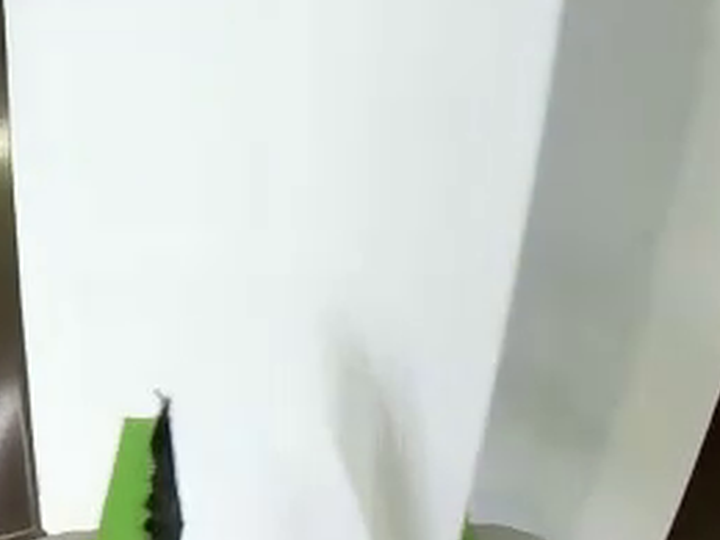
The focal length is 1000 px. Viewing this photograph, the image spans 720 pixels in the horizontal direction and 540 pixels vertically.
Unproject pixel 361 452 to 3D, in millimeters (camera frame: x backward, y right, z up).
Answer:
(-196, 1, -36)

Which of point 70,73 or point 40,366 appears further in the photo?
point 40,366

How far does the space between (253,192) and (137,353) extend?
0.079 meters

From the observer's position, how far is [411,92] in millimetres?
161

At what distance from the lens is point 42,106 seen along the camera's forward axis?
0.257 metres

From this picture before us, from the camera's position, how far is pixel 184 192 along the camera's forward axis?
221 millimetres

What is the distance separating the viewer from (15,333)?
31.3cm

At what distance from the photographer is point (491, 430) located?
6.99 inches

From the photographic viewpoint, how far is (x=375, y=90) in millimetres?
167

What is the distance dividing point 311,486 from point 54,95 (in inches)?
4.74

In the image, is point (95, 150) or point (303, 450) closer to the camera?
point (303, 450)

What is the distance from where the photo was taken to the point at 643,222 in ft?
0.467

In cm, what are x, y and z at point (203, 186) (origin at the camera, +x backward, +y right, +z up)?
(-21.4, -3.4, 1.8)

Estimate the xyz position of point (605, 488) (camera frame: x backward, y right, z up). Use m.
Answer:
(-0.162, 0.041, -0.037)

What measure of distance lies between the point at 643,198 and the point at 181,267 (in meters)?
0.123

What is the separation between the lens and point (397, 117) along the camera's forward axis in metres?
0.166

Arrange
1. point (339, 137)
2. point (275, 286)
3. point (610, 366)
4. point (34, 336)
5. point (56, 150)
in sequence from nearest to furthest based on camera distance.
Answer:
point (610, 366) → point (339, 137) → point (275, 286) → point (56, 150) → point (34, 336)

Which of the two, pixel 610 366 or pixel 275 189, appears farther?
pixel 275 189

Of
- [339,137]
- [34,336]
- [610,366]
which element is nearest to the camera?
[610,366]

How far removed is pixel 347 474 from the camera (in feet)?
0.665

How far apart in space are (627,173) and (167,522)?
81mm

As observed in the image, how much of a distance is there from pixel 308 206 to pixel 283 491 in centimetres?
7.4

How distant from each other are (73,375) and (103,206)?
0.226 ft
